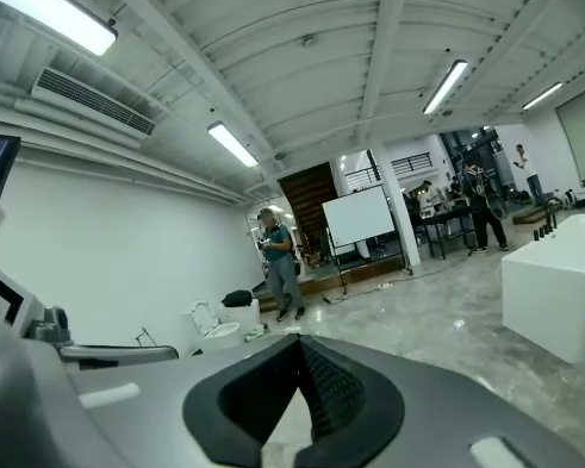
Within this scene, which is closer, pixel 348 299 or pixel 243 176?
pixel 348 299

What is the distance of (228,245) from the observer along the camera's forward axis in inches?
145.41

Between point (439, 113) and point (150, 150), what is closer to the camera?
point (150, 150)

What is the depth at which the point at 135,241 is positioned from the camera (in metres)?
1.732

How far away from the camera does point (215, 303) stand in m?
2.757

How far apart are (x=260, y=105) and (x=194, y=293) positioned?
106.17 inches

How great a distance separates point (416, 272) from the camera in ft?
8.733

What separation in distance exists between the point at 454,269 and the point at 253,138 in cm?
362.2

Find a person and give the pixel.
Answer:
(277, 262)

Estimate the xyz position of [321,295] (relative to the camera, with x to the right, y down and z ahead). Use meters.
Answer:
(0.533, 1.161, 3.213)

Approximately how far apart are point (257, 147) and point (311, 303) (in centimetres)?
276.7

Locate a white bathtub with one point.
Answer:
(568,269)

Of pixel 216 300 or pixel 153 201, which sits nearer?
pixel 153 201

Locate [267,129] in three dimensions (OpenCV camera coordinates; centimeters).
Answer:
(-37.2, -153.1, 243.6)

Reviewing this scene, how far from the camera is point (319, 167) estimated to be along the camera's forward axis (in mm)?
4095

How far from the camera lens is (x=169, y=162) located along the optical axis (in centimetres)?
231.1

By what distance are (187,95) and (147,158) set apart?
2.633 ft

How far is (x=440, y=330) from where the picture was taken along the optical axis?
1.132 meters

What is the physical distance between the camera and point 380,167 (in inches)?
127.72
